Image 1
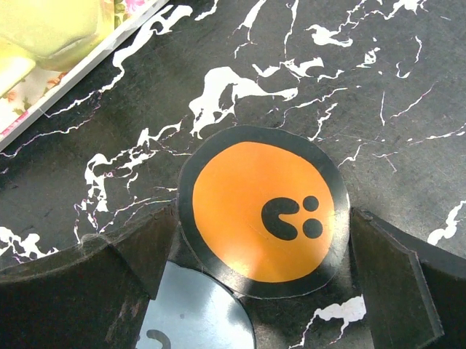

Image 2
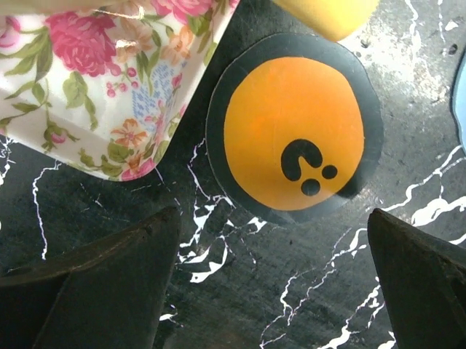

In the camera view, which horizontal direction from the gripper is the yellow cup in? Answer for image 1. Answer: left
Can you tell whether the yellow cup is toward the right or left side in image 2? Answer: right
